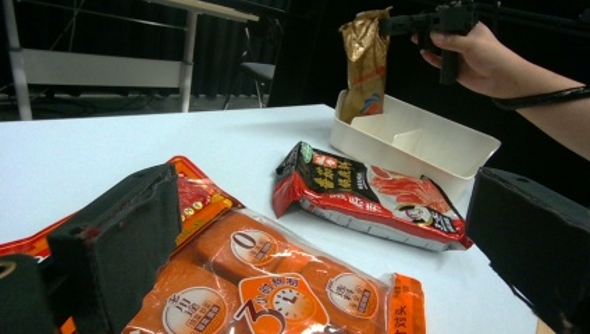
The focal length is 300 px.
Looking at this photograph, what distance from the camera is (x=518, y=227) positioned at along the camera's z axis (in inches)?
2.86

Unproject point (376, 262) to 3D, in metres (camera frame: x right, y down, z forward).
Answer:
(0.076, 0.088, 0.278)

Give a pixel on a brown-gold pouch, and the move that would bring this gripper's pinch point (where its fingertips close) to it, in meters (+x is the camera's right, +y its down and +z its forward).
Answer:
(365,63), offset (0.097, -0.162, 0.340)

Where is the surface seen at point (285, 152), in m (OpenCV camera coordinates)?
(-0.011, -0.021, 0.443)

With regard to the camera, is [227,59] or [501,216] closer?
[501,216]

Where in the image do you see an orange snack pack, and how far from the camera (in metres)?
(274, 279), 0.203 metres

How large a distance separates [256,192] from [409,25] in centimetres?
32.1

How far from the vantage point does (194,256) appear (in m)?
0.204

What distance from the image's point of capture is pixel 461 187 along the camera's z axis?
0.395m

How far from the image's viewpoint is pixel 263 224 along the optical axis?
0.257 m

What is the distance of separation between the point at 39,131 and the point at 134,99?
1915mm

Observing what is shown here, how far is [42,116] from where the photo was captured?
1.542m

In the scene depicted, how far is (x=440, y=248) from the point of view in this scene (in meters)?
0.302

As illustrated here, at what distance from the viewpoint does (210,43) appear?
7.293 ft

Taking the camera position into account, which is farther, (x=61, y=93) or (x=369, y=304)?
(x=61, y=93)

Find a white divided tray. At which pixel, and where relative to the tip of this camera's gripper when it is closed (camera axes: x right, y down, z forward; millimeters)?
(423,144), offset (217, -46, 416)

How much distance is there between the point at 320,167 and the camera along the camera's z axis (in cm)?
39.0

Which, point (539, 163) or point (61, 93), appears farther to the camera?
point (61, 93)

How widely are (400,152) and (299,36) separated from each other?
48.16 inches

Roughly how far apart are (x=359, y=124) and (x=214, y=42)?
205.2cm
